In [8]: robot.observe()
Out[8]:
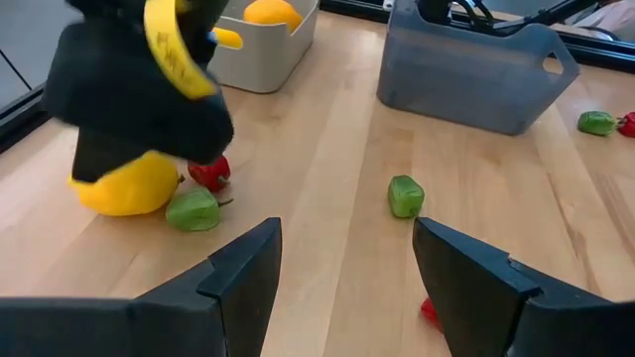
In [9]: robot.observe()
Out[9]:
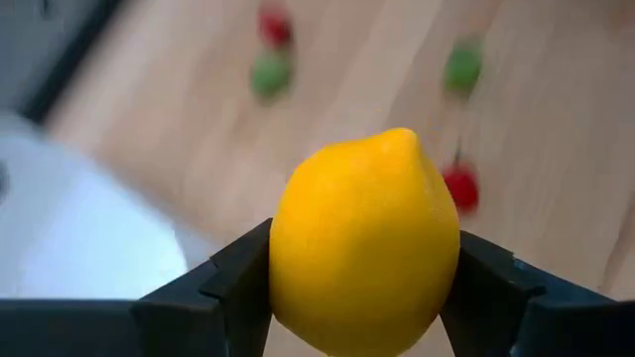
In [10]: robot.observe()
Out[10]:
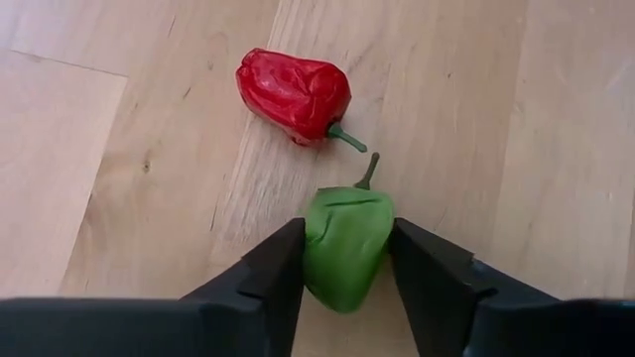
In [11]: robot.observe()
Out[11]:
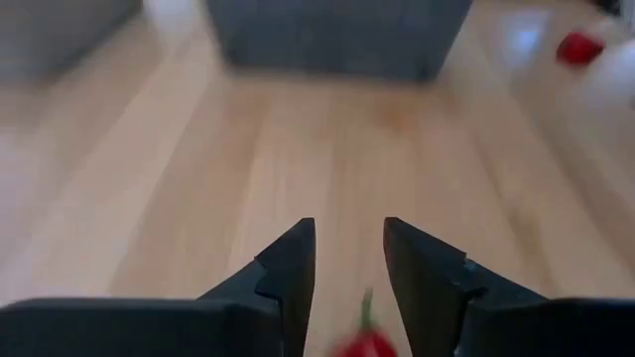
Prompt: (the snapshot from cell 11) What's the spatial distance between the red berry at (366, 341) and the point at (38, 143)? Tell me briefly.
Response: About 0.21m, straight-line.

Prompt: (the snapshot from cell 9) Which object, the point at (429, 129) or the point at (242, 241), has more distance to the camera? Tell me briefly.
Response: The point at (429, 129), I'd say.

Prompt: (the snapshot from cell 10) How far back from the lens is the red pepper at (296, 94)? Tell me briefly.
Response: 0.09m from the camera.

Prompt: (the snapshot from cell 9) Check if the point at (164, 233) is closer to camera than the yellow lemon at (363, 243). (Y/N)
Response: N

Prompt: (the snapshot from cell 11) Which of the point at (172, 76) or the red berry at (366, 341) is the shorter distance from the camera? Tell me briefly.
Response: The nearer one is the red berry at (366, 341).

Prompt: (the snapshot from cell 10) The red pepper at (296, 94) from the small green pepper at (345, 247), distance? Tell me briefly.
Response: I get 0.04m.

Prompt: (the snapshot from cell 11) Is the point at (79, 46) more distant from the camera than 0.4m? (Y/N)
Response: N

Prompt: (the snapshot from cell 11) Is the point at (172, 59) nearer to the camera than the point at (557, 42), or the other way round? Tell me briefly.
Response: The point at (172, 59), I think.

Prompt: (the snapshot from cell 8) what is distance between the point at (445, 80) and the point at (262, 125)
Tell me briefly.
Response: It comes to 0.20m.

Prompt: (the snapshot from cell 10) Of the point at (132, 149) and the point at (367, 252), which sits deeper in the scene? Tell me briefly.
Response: That would be the point at (132, 149).

